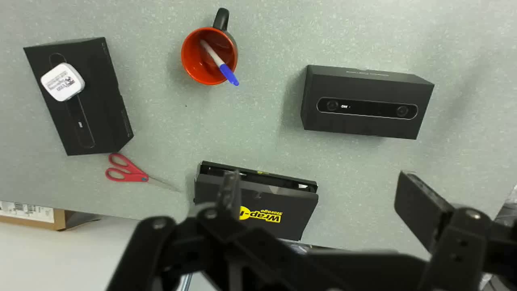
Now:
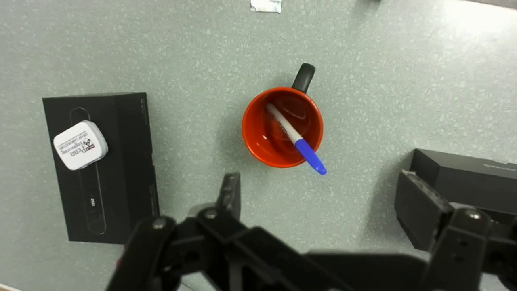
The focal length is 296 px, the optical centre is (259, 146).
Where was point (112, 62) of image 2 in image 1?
[71, 13]
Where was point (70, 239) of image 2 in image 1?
[67, 154]
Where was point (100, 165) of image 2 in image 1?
[81, 96]
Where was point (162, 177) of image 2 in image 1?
[129, 104]
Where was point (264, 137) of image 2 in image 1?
[200, 64]
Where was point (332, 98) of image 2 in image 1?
[247, 32]
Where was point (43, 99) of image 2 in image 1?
[24, 48]
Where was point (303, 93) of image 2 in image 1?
[221, 31]
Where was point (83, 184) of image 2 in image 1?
[69, 111]
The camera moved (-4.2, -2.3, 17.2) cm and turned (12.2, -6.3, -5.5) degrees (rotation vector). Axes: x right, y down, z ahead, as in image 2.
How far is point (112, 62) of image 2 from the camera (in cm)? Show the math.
Match in image 1: (71, 13)
Lens distortion: small
With the camera's turn undone = (71, 13) rotated by (-12.2, 6.3, 5.5) degrees = (134, 75)
Shift in x = 134 - 112 = 22 px
Pixels from centre = 134 - 259 = -125 px
Depth = (focal length * move right - pixels from centre * move ahead) / shift = (296 * (-4.2) - (-125) * 17.2) / 22 = (-1243.2 - (-2150)) / 22 = 906.8 / 22 = 41.2 cm
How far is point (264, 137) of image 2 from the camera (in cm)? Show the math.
Match in image 1: (200, 64)
Lens distortion: small
With the camera's turn undone = (200, 64) rotated by (-12.2, 6.3, 5.5) degrees = (240, 126)
Shift in x = 240 - 264 = -24 px
Pixels from centre = 240 - 259 = -19 px
Depth = (focal length * move right - pixels from centre * move ahead) / shift = (296 * (-4.2) - (-19) * 17.2) / (-24) = (-1243.2 - (-326.8)) / (-24) = -916.4 / (-24) = 38.2 cm
